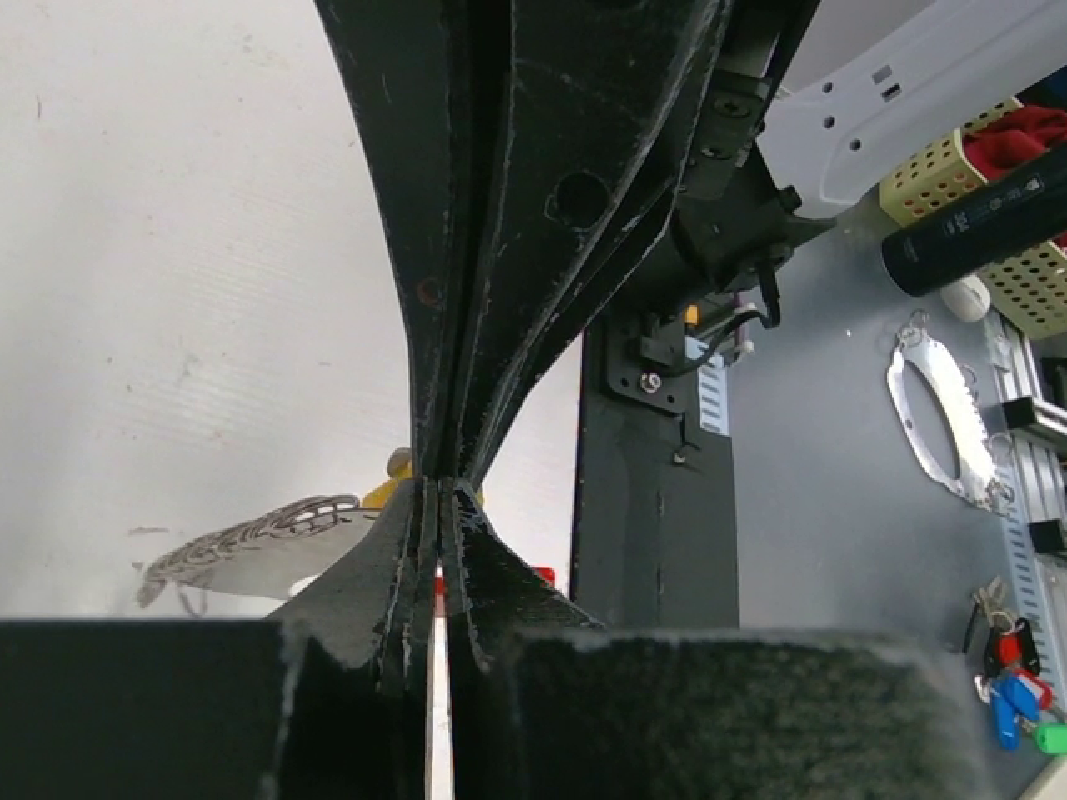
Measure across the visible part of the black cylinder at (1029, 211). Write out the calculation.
True span ≈ 6.4 cm
Edges: (1009, 173), (1044, 239)
Span in the image = √((1044 - 1009)² + (239 - 173)²) = 75 px
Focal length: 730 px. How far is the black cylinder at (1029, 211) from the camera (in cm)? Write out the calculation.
Distance = focal length × true span / span in the image = 730 × 6.4 / 75 = 62.3 cm
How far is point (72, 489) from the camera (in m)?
0.324
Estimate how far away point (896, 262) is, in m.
0.707
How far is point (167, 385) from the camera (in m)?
0.359
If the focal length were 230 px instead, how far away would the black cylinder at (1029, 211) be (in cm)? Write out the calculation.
Distance = focal length × true span / span in the image = 230 × 6.4 / 75 = 19.6 cm
